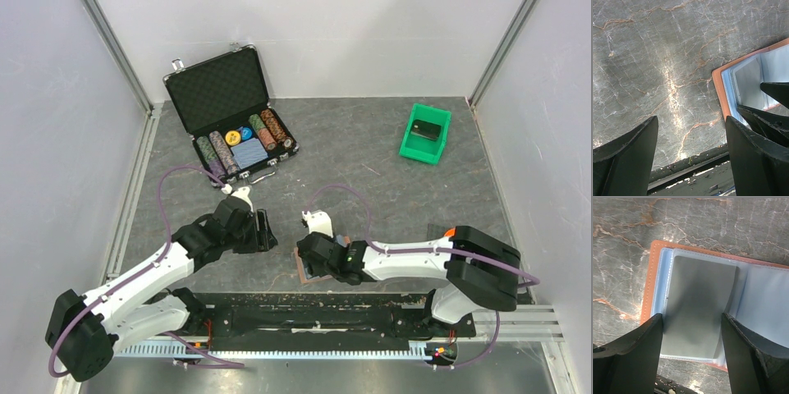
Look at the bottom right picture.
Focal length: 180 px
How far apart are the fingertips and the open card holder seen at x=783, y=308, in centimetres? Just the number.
7.1
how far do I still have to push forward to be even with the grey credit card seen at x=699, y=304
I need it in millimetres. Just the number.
7
